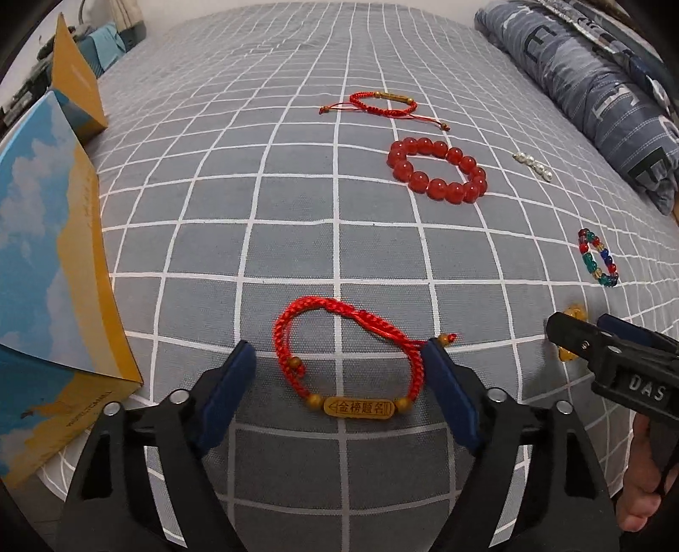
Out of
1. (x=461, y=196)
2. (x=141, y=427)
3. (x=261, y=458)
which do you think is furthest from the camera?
(x=461, y=196)

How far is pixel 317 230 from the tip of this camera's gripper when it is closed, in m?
0.06

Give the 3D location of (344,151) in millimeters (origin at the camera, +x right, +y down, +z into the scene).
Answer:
(5, -91, 172)

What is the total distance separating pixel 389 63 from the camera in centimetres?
32.0

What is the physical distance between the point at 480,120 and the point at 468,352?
0.27 m

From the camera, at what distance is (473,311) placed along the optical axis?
4.89 inches

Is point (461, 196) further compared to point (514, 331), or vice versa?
point (461, 196)

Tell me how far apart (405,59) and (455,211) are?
1.384 feet

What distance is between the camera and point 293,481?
3.29 inches

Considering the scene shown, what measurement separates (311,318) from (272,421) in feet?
0.17

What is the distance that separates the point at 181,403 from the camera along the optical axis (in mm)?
65

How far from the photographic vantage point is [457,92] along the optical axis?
27.8cm

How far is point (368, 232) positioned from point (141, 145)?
0.25 meters

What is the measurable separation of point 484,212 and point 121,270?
0.809ft

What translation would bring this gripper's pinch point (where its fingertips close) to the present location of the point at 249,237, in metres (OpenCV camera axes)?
(-0.048, -0.058, 0.006)

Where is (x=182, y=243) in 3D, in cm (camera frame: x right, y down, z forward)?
(-9.1, -2.0, 13.3)

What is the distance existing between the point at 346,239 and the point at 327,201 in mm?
29

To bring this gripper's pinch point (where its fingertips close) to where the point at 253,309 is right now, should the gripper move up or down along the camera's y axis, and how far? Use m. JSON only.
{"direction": "up", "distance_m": 0.020}

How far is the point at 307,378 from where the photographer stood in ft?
0.35

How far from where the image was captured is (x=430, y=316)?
0.400 ft

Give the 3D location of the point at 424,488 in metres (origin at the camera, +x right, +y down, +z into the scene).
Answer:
(0.038, 0.092, 0.082)

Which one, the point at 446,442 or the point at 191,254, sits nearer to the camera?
the point at 446,442

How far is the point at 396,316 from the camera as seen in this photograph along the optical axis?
0.398 feet

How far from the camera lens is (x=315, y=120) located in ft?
0.64

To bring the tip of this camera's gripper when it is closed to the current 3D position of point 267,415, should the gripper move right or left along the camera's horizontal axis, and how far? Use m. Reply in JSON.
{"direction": "left", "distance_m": 0.030}

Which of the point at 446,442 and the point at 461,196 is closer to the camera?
the point at 446,442

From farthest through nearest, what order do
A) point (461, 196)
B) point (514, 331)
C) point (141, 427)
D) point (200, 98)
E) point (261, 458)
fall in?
point (200, 98) → point (461, 196) → point (514, 331) → point (261, 458) → point (141, 427)
